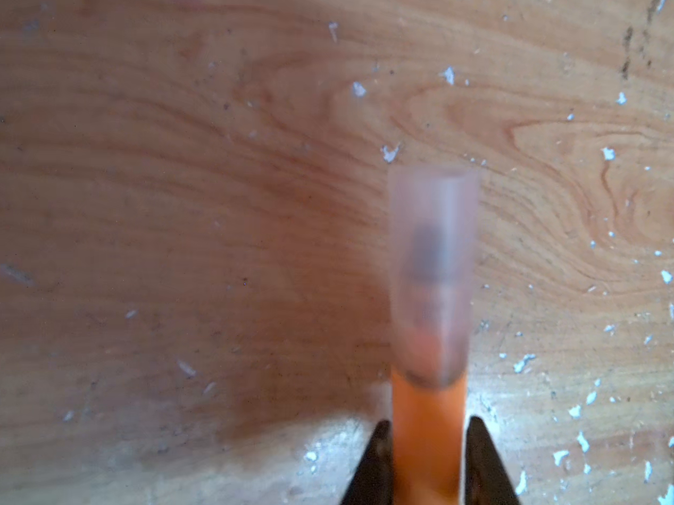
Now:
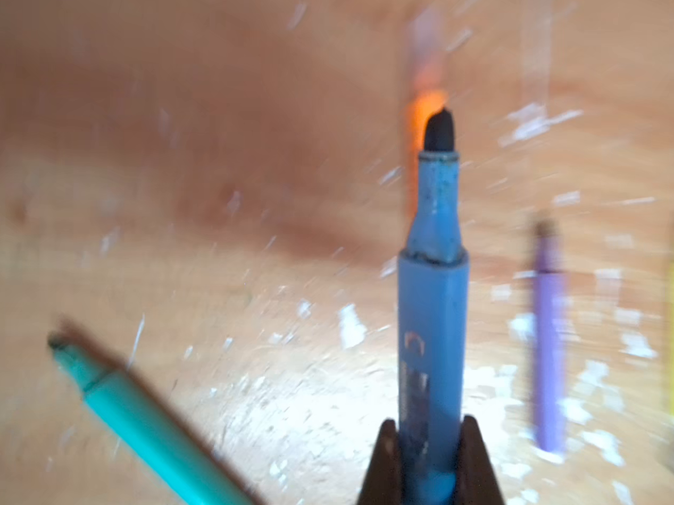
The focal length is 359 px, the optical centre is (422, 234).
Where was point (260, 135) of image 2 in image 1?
[346, 357]
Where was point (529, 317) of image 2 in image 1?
[672, 490]
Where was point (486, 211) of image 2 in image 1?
[632, 380]
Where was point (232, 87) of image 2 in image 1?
[300, 296]
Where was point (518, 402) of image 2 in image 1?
out of view
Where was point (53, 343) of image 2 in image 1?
out of view
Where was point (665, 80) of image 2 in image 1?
out of view
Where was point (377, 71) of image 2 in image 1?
[502, 229]
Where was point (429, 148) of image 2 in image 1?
moved
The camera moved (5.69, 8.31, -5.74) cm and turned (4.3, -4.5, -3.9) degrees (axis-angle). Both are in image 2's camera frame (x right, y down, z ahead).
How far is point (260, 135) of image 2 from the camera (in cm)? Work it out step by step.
Same point in image 1: (346, 357)
Lens distortion: small, but non-square pixels can throw off triangulation
Depth ≈ 16.3 cm
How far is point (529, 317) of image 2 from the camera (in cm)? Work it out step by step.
Same point in image 1: (672, 490)
Lens distortion: small, but non-square pixels can throw off triangulation
Depth ≈ 20.0 cm
